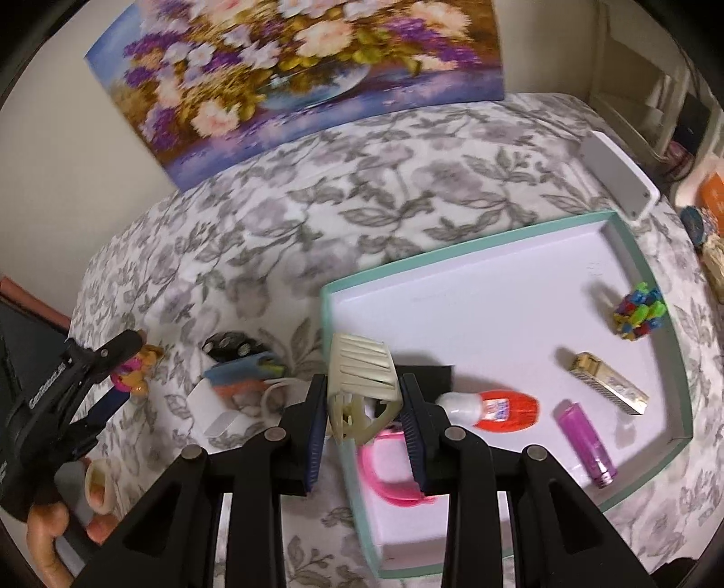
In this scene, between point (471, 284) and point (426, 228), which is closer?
point (471, 284)

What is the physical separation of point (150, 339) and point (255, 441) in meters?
0.35

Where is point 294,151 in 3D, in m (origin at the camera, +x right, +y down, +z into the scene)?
(-0.097, -0.235, 0.352)

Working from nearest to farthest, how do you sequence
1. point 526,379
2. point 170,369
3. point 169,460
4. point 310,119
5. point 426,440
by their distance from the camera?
1. point 426,440
2. point 526,379
3. point 169,460
4. point 170,369
5. point 310,119

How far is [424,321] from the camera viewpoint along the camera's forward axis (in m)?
0.21

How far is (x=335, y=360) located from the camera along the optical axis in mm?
126

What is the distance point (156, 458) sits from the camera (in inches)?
9.30

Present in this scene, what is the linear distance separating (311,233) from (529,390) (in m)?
0.25

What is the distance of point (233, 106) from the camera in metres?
0.30

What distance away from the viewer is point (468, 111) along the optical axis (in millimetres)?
299

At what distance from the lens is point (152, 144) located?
1.043ft

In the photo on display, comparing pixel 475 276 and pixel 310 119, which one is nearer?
pixel 475 276

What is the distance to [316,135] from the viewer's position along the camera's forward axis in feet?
1.16

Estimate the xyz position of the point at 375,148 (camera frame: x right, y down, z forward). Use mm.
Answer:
(19, -203, 304)

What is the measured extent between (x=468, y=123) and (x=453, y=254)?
0.765ft

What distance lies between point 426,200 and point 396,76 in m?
0.22

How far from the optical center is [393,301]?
0.23 meters
